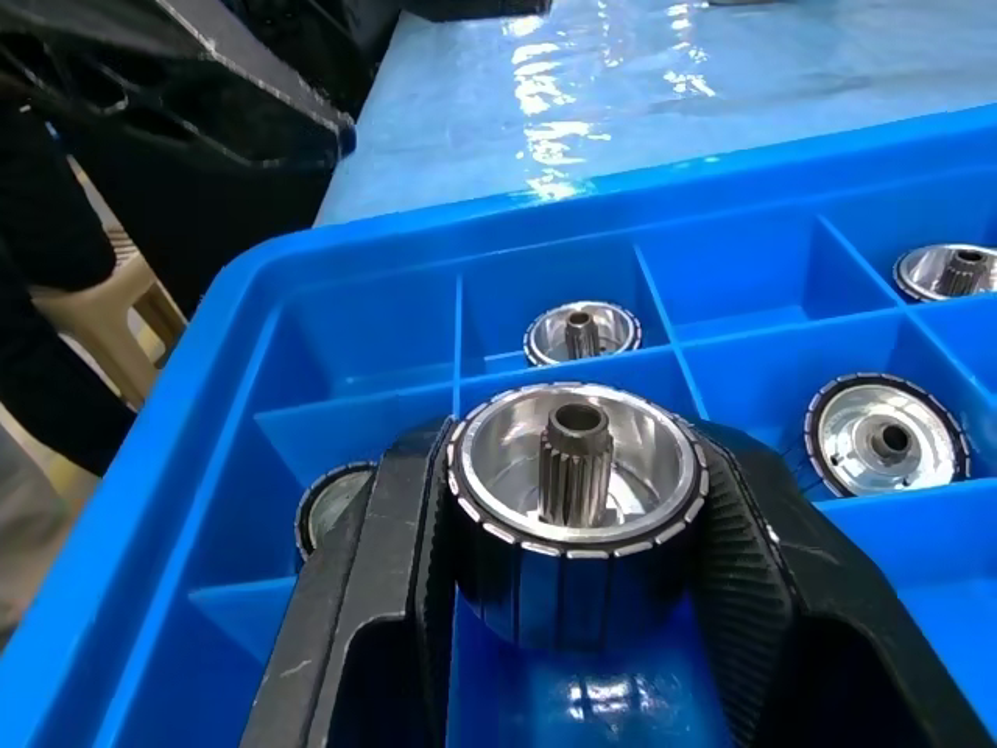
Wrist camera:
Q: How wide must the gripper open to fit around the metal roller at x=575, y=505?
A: About 1.1 in, judging by the image.
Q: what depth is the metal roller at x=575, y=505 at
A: 3.0 in from the camera.
